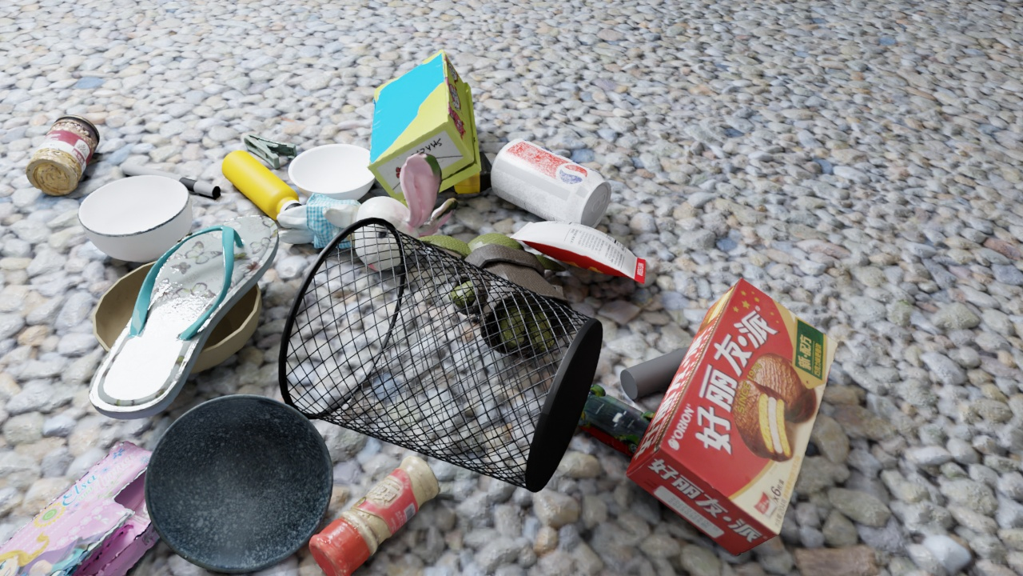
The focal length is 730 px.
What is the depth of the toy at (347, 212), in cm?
81.8
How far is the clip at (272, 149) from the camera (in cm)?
98.7
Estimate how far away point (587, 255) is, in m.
0.784
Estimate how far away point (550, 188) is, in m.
0.858
